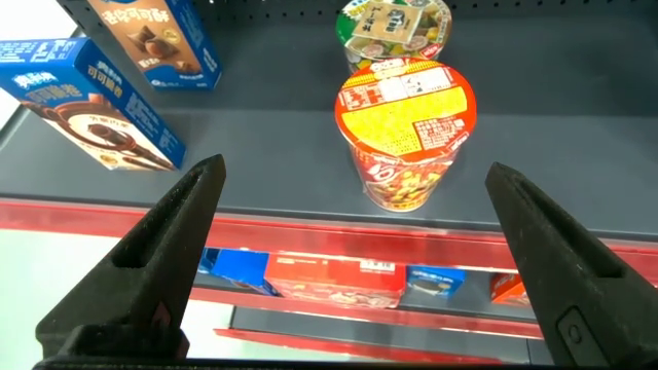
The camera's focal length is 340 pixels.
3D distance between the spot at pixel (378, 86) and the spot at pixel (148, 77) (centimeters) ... 32.2
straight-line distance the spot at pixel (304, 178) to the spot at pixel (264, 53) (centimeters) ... 21.0
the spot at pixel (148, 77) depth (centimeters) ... 41.3
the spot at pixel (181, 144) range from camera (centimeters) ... 36.4
